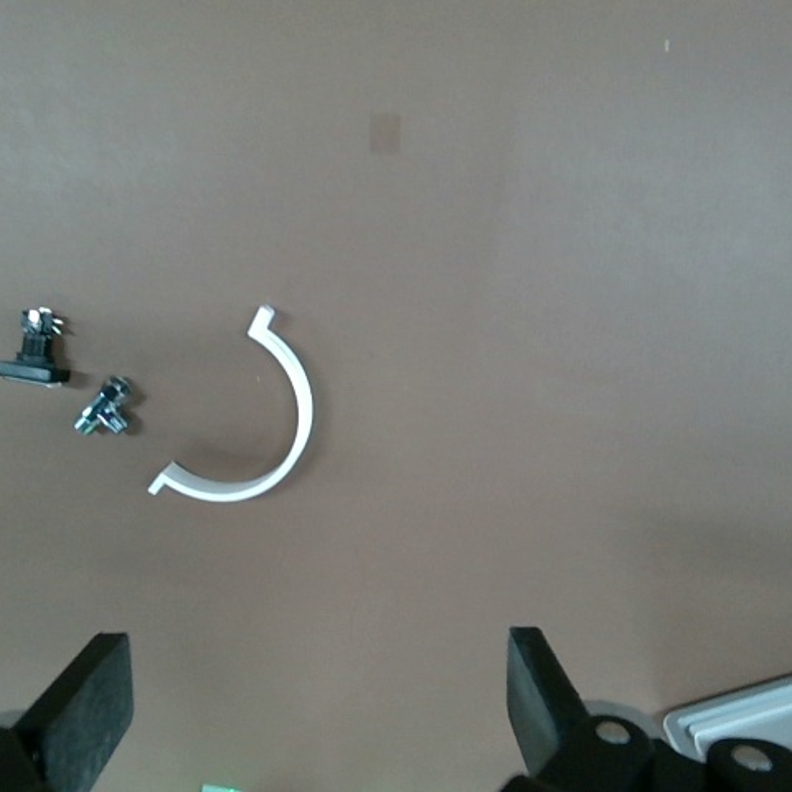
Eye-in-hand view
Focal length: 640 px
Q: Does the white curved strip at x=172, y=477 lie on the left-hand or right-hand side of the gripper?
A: Left.
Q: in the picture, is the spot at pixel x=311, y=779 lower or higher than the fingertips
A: Lower.
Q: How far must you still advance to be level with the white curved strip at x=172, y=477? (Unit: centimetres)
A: 39.4 cm.
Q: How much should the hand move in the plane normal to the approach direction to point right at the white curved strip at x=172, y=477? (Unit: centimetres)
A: 15.8 cm to the left / 3.8 cm down.
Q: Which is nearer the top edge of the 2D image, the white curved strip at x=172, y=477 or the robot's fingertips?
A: The white curved strip at x=172, y=477.
